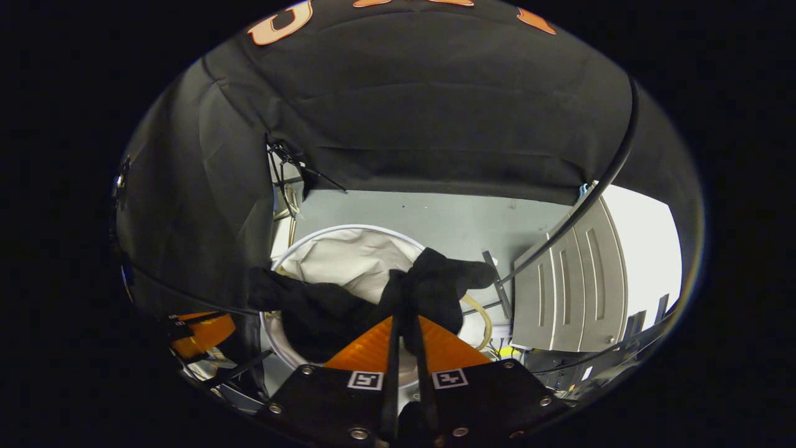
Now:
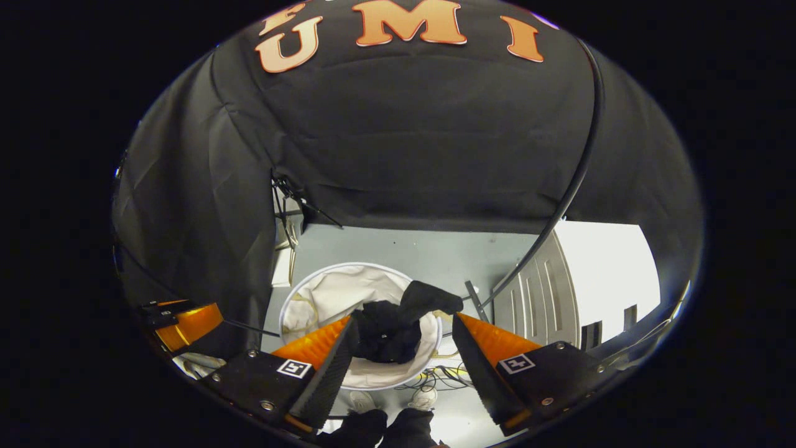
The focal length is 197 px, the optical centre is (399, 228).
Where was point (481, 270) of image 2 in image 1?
[500, 239]
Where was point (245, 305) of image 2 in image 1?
[241, 283]
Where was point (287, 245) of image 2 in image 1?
[287, 214]
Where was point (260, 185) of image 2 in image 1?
[254, 152]
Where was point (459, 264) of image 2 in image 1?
[476, 232]
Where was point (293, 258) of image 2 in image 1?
[294, 228]
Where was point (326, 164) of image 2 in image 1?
[325, 123]
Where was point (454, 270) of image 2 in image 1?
[471, 239]
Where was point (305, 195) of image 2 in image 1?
[304, 159]
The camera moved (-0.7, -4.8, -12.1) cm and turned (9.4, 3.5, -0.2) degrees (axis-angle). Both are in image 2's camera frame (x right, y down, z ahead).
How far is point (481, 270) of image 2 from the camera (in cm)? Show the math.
In image 1: (500, 239)
Lens distortion: too large to triangulate
Depth: about 106.7 cm
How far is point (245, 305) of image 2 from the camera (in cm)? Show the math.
In image 1: (241, 283)
Lens distortion: too large to triangulate
Depth: about 75.9 cm
